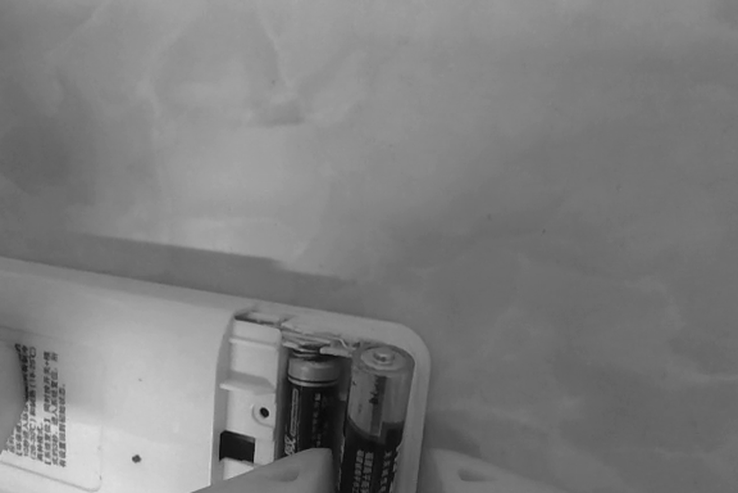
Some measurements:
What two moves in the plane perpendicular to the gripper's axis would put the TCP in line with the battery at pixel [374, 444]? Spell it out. left: zero centimetres; up: one centimetre
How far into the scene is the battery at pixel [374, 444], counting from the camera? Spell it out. nine centimetres
